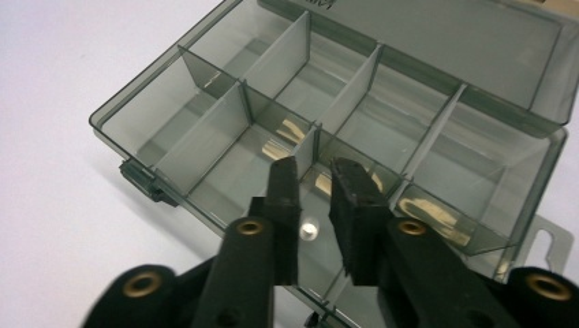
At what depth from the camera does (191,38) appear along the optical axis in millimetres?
174

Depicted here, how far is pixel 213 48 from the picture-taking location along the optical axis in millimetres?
192

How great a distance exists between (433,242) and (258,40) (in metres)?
0.20

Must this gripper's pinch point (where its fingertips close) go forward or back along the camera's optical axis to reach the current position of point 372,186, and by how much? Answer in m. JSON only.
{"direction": "back", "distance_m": 0.029}

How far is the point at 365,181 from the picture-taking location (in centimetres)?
8.7

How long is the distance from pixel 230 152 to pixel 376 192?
12.0cm

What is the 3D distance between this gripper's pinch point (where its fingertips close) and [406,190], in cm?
5.0

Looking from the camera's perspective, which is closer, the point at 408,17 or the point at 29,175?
the point at 29,175

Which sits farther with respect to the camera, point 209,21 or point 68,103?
point 68,103

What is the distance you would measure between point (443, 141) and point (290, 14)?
124 millimetres

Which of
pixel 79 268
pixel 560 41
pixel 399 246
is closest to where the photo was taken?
pixel 399 246

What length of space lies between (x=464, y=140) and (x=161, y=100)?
0.18 m

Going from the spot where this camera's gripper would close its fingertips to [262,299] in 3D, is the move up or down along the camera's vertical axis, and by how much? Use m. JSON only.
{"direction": "down", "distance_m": 0.016}

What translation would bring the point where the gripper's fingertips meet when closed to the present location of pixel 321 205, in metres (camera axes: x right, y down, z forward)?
(0.009, 0.017, 0.054)

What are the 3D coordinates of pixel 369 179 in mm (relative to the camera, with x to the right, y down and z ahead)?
(24, 5, 88)

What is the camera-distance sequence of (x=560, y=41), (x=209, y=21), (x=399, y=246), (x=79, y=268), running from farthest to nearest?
(x=560, y=41)
(x=209, y=21)
(x=79, y=268)
(x=399, y=246)

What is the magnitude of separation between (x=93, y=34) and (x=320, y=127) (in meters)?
0.21

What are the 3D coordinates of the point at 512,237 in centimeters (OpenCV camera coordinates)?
(9.0, 3.0, 11.9)

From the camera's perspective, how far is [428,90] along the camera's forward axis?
0.607ft

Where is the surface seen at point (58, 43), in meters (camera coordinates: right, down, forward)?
(-0.182, -0.095, 0.232)

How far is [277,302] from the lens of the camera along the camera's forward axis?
0.15m

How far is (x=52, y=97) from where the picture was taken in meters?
0.21

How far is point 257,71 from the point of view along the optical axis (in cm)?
16.3

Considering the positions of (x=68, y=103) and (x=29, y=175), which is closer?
(x=29, y=175)

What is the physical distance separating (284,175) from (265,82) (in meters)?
0.10

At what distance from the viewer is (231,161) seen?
18.0 cm

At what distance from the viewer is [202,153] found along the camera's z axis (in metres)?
0.16
